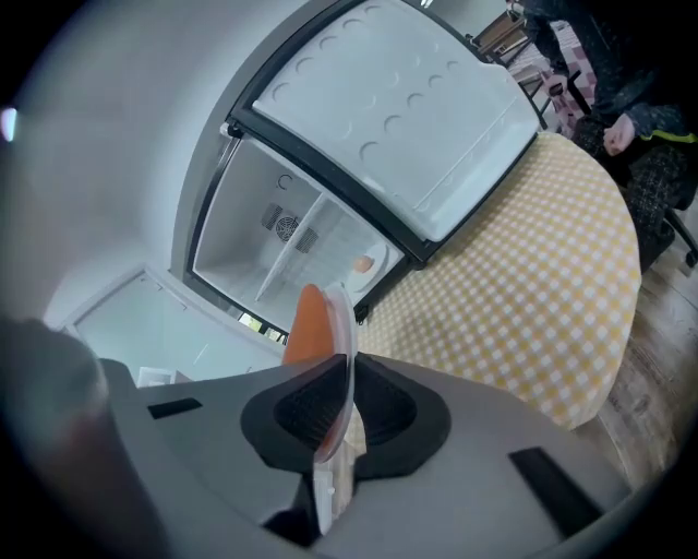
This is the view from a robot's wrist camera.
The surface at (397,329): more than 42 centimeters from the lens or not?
Nope
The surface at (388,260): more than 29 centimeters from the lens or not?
Yep
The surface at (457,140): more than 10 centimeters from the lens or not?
Yep
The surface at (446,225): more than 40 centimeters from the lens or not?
Nope
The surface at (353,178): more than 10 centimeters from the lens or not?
Yep
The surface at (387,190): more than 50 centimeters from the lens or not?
Nope
